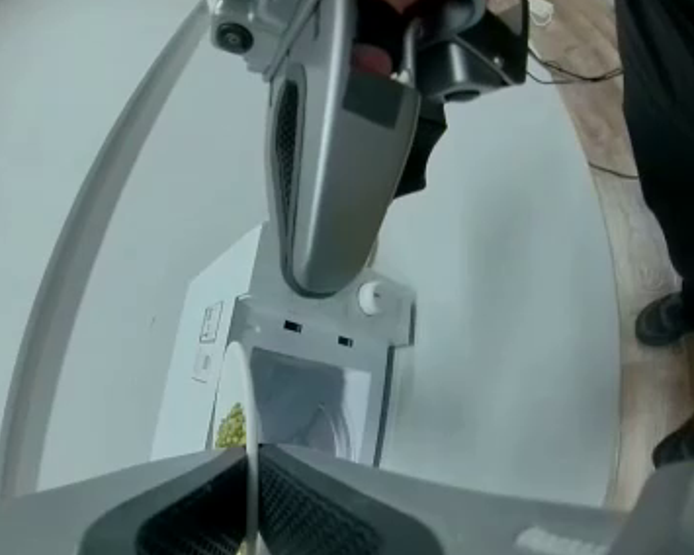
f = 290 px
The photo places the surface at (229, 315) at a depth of 0.28 meters.
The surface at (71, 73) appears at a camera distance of 0.97 meters.
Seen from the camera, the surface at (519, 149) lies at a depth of 0.39 meters.
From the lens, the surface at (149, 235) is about 1.23 meters away.
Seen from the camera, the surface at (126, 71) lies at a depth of 1.20 meters.
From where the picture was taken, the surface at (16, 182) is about 0.73 meters away.
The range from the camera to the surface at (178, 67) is 1.56 meters.
